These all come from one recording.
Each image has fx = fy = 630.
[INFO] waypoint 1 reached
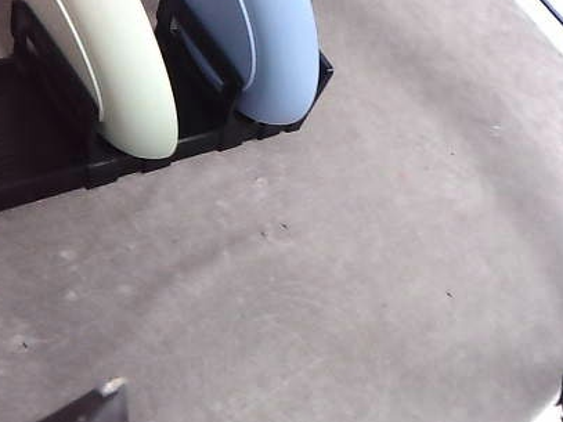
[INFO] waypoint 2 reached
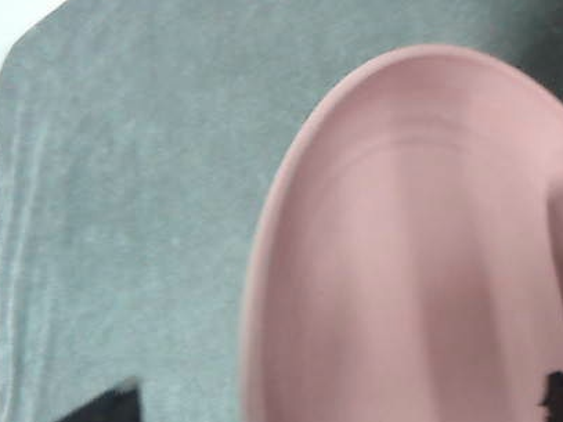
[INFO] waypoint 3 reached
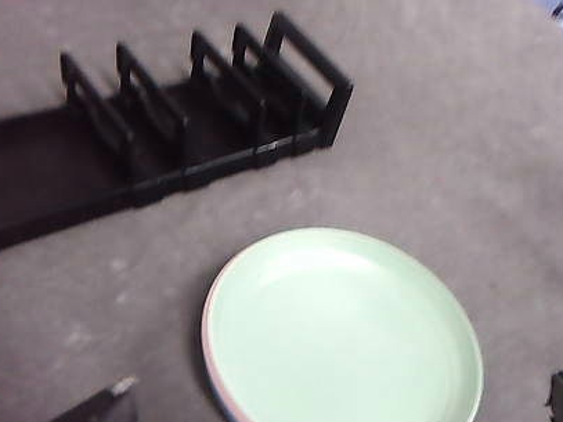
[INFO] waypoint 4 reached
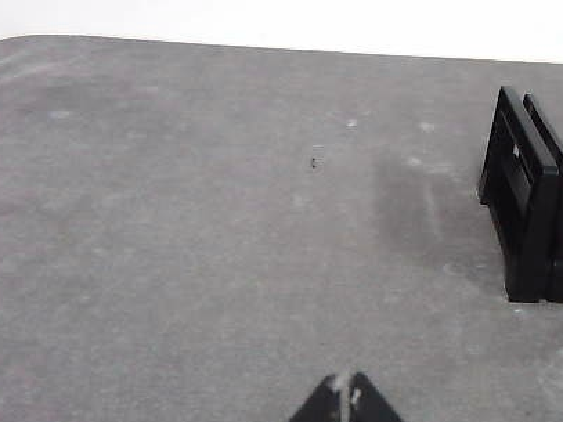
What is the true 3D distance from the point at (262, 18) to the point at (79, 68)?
19.9cm.
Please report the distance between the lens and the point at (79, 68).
64.6cm.
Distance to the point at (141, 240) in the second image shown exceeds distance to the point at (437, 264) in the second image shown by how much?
29.8cm.
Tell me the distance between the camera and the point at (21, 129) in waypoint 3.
54.3cm.
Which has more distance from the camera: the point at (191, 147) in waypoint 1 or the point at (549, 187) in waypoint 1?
The point at (549, 187) in waypoint 1.
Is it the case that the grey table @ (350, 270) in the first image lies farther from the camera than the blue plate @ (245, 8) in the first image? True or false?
True.
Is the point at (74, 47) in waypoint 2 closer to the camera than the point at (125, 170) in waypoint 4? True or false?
False.
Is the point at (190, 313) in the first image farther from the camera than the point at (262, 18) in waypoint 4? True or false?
False.
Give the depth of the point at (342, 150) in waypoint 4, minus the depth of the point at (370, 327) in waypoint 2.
31.9cm.
